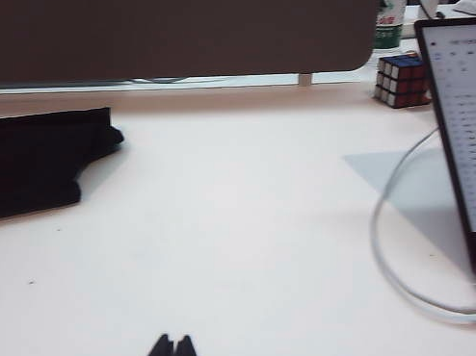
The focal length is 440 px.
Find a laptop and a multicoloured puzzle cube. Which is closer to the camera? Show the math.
Laptop: at (471, 55), depth ≈ 36.5 cm
Multicoloured puzzle cube: at (401, 88), depth ≈ 61.1 cm
Depths: 36.5 < 61.1
Closer: laptop
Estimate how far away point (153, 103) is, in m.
0.689
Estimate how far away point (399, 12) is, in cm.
75.5
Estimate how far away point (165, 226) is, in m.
0.400
